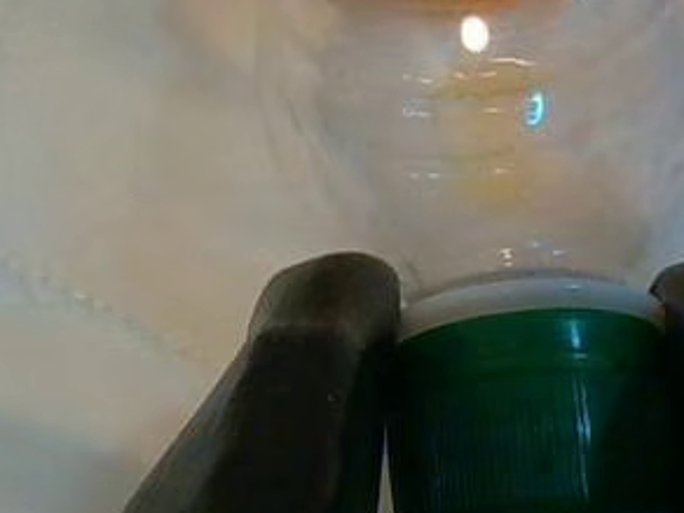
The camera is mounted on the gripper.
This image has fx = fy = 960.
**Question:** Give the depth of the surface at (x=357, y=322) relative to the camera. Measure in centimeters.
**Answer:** 8.4 cm

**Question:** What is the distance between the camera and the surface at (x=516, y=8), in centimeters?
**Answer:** 12.0 cm

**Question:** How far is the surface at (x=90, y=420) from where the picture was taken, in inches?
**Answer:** 5.1 in

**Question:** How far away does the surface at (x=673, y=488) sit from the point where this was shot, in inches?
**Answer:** 3.3 in

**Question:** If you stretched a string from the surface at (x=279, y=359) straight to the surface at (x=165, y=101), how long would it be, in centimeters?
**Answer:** 8.0 cm

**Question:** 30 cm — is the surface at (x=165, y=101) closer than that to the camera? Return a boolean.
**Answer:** true

